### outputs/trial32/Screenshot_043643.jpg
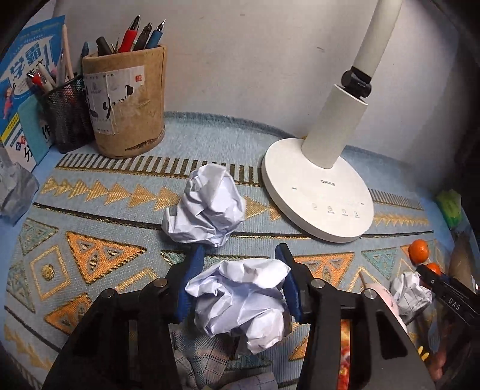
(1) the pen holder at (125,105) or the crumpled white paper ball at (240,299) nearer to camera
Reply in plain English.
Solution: Looks like the crumpled white paper ball.
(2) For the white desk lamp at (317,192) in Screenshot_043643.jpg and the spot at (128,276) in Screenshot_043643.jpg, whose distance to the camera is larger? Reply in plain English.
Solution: Farther: the white desk lamp at (317,192) in Screenshot_043643.jpg
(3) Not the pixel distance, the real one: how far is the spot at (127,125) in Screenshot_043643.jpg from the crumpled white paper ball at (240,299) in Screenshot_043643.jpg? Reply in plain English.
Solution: Straight line: 18.5cm.
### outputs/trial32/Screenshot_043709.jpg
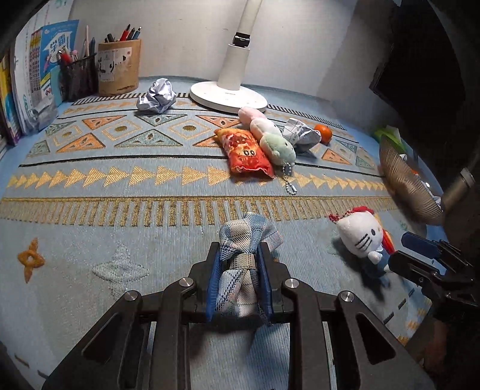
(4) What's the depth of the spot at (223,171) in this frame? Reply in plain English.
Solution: Somewhere near 19.6cm.
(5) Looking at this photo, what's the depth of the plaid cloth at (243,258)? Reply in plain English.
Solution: It's roughly 11.0cm from the lens.
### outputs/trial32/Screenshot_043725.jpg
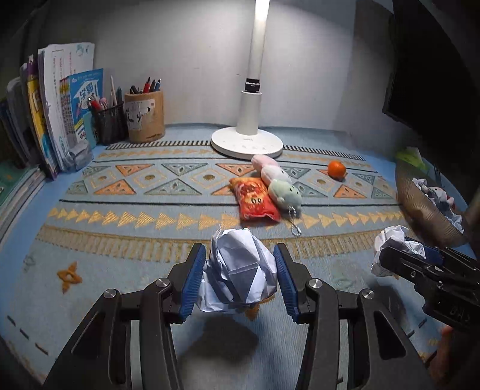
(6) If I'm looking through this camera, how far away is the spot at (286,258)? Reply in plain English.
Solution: Roughly 10.0cm.
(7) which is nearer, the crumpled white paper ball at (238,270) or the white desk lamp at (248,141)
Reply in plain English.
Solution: The crumpled white paper ball is nearer the lens.
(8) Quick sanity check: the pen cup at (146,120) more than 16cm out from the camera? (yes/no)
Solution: yes
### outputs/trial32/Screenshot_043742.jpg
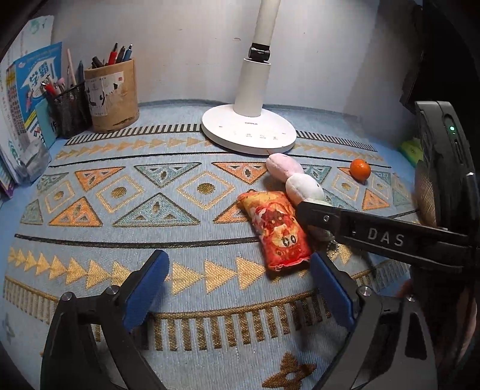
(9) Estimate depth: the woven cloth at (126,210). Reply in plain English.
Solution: That's 16.2cm.
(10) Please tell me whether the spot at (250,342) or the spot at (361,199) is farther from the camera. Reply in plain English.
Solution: The spot at (361,199) is further away.
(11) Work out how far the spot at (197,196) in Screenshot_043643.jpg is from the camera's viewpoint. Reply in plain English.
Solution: It's about 11.5cm away.
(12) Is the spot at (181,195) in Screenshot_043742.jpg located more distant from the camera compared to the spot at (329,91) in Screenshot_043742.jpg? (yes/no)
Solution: no
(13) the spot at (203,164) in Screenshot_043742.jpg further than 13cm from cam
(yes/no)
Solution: yes
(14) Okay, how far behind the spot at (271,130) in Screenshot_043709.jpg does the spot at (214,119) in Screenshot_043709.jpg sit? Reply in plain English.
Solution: 5.3cm.
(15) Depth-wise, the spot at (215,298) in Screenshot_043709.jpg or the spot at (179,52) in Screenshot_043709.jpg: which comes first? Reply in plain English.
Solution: It looks like the spot at (215,298) in Screenshot_043709.jpg is nearer.
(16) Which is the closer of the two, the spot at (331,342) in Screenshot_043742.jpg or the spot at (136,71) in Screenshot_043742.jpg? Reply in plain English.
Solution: The spot at (331,342) in Screenshot_043742.jpg is the nearer one.
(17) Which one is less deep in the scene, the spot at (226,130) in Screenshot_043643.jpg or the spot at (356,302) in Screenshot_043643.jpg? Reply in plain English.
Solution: That would be the spot at (356,302) in Screenshot_043643.jpg.
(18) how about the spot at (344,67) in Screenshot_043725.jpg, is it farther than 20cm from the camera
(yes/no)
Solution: yes
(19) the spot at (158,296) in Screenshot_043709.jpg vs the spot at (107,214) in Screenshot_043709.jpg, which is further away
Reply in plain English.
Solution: The spot at (107,214) in Screenshot_043709.jpg, it's more distant.
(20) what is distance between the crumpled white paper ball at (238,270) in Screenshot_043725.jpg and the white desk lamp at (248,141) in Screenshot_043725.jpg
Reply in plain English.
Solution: About 32.7cm, straight-line.
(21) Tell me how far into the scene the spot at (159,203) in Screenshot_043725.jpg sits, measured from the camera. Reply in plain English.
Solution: About 23.7cm from the camera.
